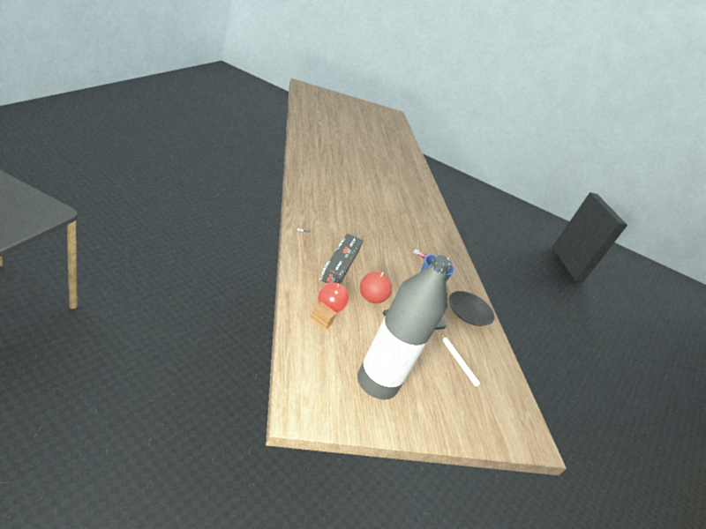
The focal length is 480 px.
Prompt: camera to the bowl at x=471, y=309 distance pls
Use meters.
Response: 1.3 meters

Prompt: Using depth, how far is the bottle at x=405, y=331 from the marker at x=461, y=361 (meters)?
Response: 0.3 meters

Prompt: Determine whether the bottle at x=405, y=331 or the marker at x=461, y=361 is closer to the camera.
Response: the bottle

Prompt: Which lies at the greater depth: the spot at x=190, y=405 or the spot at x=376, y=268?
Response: the spot at x=190, y=405

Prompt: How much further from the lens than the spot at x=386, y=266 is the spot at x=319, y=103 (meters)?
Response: 0.8 meters

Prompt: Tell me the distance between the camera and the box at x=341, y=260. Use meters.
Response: 1.2 meters

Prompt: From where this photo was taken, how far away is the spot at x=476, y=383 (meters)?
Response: 1.0 meters

